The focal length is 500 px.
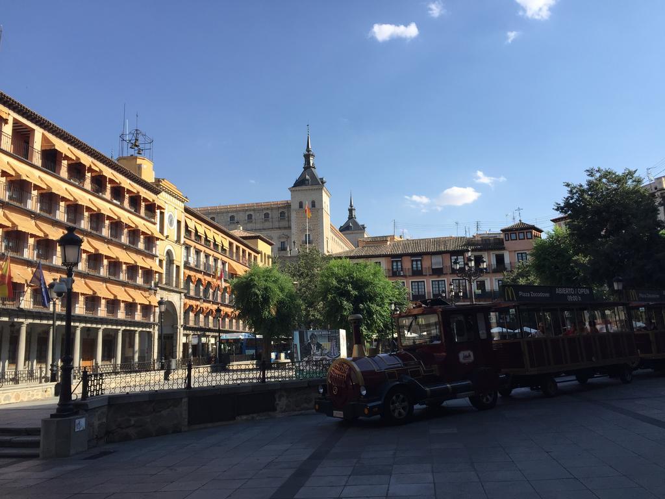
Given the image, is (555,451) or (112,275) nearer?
(555,451)

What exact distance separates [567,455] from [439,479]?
244 cm

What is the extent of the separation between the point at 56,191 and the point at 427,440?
32.0 m

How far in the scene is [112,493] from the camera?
288 inches

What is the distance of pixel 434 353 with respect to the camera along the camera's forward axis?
517 inches

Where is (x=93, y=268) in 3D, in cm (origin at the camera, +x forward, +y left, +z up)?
(3800, 1827, -142)

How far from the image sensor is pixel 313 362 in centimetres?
1619

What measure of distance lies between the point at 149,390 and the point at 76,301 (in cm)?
2537

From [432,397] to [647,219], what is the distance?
27149 millimetres

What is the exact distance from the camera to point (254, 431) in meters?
12.4

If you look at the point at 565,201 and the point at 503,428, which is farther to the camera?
the point at 565,201

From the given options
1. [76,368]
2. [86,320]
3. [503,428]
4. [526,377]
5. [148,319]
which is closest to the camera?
[503,428]

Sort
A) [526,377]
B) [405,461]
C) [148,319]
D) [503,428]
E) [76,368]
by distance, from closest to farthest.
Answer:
[405,461] < [503,428] < [526,377] < [76,368] < [148,319]

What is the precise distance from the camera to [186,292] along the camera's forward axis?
50719 mm

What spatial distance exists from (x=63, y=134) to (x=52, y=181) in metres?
3.56

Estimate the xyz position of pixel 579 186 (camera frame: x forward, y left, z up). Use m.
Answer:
(36.19, -18.01, 4.57)

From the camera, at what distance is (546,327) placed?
51.6 ft

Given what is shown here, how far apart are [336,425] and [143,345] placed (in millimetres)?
36649

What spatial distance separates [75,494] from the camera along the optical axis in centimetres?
735

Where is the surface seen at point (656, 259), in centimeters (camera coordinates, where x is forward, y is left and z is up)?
(3058, -1998, -62)

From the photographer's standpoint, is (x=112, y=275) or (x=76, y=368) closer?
(x=76, y=368)

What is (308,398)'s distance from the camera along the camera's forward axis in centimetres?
1504

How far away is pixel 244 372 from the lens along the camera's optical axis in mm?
18250
